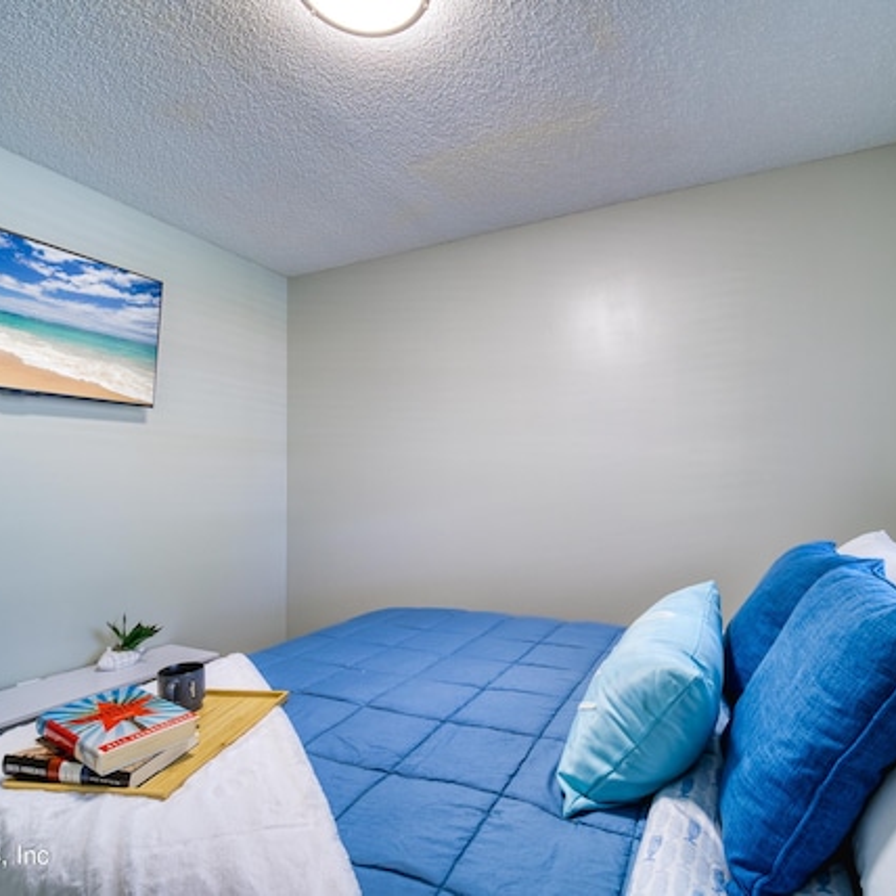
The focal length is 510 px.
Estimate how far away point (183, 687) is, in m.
1.241
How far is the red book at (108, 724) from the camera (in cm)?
101.0
